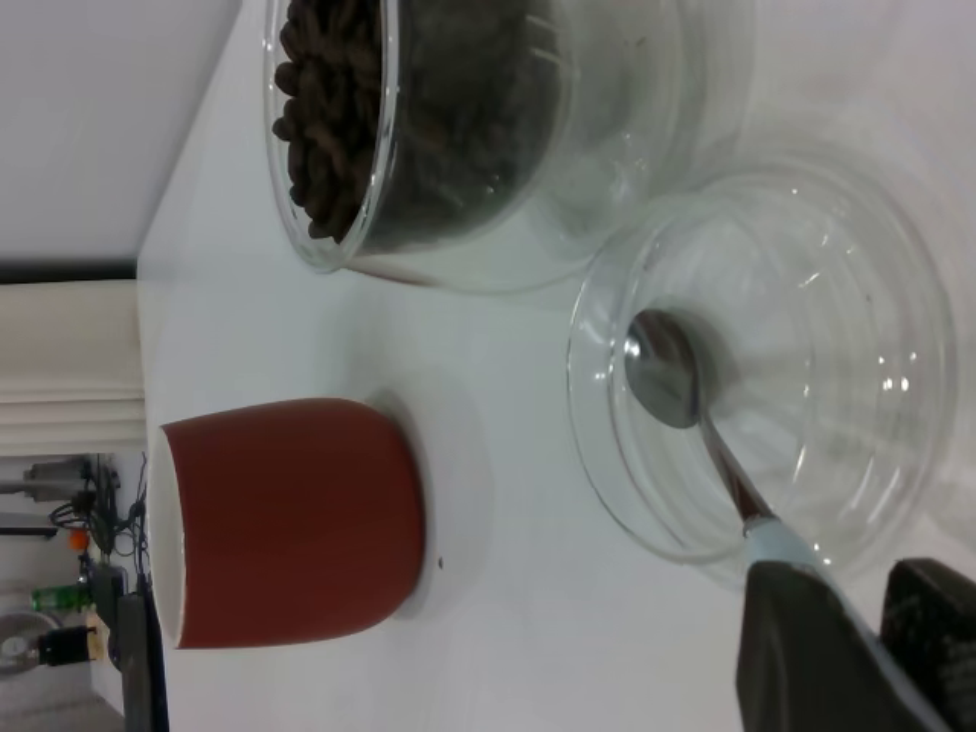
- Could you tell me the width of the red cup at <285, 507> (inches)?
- approximately 4.3 inches
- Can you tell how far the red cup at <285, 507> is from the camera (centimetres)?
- approximately 31.7 centimetres
